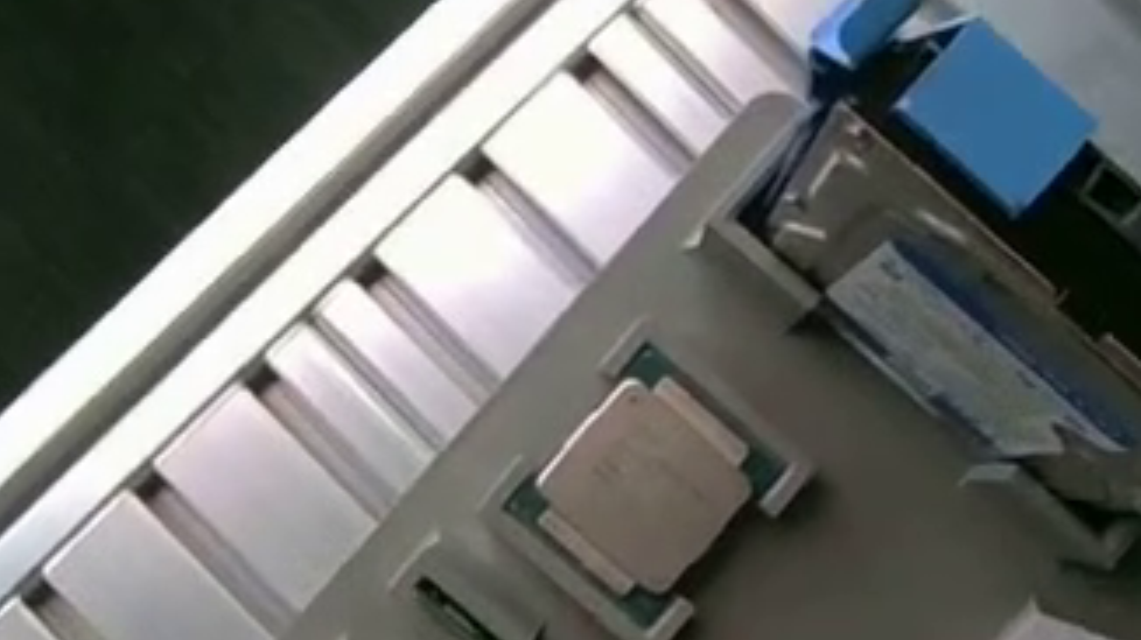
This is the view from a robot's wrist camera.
<question>If a gripper is opened to exactly fit the CPU chip at pixel (x=656, y=484) and then used on the blue bracket, would the opening be too wide or too narrow?</question>
<answer>Too wide</answer>
<question>A bar sliding in from the left side of the image would reach which one last, the CPU chip at pixel (x=656, y=484) or the blue bracket?</question>
<answer>The blue bracket</answer>
<question>In a mirrored, selfie-style preview of this shot, which way from the CPU chip at pixel (x=656, y=484) is the blue bracket: right or left?</question>
<answer>Left</answer>
<question>If the blue bracket were laid flat and centered on top of the CPU chip at pixel (x=656, y=484), would it overhang the edges?</question>
<answer>No</answer>
<question>Advising a photographer using on-camera flash on two matching objects: which risks being overexposed, the CPU chip at pixel (x=656, y=484) or the blue bracket?</question>
<answer>The blue bracket</answer>
